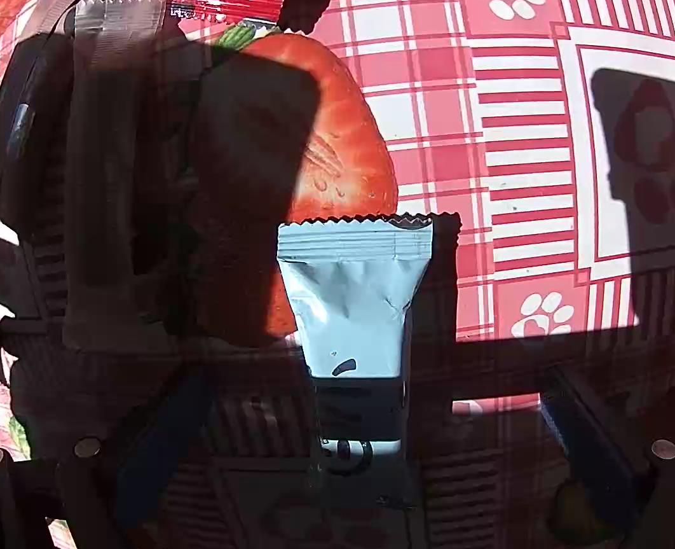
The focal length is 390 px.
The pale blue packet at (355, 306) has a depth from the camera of 9.0 cm.
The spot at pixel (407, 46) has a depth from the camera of 8.4 cm.
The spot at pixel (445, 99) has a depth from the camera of 8.7 cm.
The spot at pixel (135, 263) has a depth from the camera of 10.7 cm.
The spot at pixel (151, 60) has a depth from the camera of 9.0 cm.
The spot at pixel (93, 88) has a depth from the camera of 8.3 cm.
